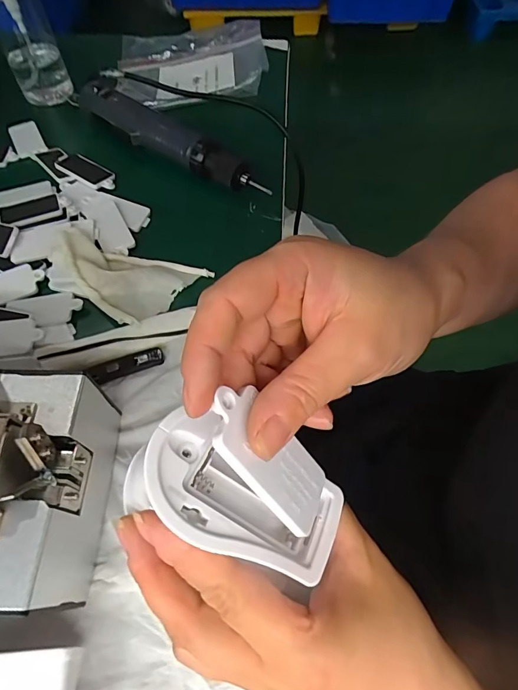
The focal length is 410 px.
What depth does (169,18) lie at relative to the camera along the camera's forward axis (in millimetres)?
2011

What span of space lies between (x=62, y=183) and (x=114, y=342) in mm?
220

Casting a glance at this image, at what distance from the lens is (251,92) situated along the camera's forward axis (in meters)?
0.508

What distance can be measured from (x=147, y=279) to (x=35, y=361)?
0.113 meters

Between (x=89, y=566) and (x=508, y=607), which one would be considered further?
(x=89, y=566)

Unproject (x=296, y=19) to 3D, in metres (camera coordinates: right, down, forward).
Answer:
(0.177, -1.541, 1.922)

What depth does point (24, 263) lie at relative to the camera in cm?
38.2

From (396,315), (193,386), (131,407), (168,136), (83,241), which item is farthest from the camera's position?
(168,136)

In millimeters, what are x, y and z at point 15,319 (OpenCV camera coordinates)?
(-206, -21, 344)

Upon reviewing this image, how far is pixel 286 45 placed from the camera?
0.578 metres

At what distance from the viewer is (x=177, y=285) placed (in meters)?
0.372

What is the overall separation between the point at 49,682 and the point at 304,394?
212 mm

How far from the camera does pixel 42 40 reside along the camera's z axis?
48.7 centimetres

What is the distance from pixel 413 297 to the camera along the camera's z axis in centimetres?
17.4

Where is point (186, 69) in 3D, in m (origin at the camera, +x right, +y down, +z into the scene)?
(-0.095, -0.364, 0.537)

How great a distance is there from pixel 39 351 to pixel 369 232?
1612 mm

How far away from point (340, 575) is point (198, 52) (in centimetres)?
62.7

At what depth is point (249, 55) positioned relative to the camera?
52.2 cm

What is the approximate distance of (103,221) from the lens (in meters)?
0.404

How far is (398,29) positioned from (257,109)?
1.901 meters

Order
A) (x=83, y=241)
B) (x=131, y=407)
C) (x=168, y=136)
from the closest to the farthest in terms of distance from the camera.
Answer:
1. (x=131, y=407)
2. (x=83, y=241)
3. (x=168, y=136)

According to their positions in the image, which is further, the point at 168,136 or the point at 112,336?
the point at 168,136

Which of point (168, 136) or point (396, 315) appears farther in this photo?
point (168, 136)
